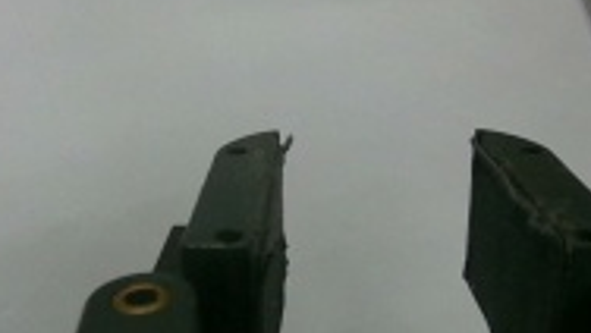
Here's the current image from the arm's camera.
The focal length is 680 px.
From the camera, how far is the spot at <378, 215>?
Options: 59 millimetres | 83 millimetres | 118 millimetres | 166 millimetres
166 millimetres
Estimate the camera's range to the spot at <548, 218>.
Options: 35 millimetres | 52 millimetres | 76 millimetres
76 millimetres
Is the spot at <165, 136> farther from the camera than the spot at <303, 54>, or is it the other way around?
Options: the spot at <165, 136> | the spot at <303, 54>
the spot at <303, 54>
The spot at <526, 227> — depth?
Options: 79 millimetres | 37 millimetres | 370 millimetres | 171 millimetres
79 millimetres
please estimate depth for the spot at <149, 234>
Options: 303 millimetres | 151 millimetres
151 millimetres
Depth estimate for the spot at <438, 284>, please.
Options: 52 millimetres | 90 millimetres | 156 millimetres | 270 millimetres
156 millimetres
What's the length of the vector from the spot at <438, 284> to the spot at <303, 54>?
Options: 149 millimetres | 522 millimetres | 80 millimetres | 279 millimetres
80 millimetres
